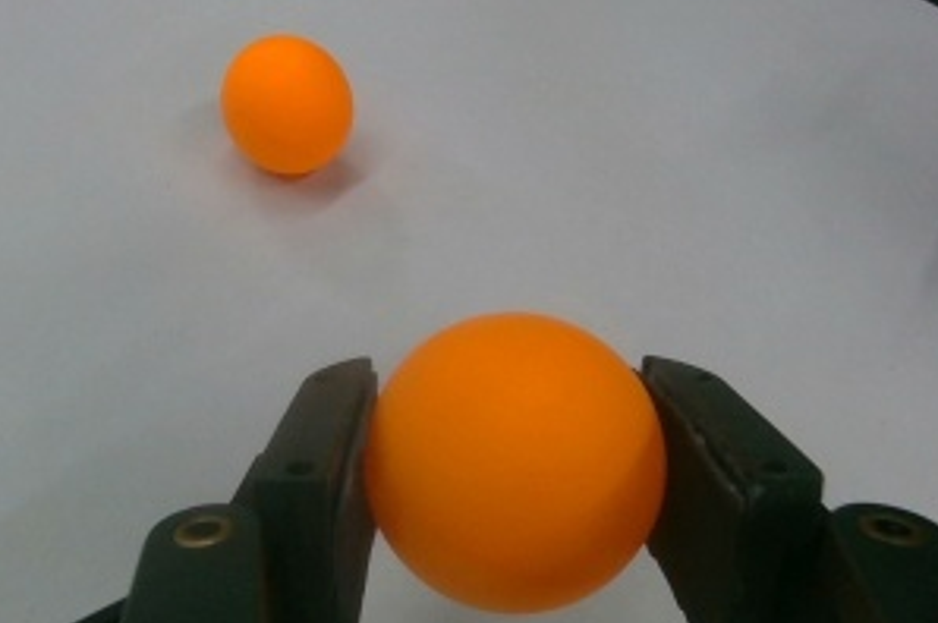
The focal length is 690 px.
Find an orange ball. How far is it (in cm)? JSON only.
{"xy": [284, 95], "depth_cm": 19.4}
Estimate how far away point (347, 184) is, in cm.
22.6
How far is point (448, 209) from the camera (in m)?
0.23
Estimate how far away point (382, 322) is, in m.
0.20
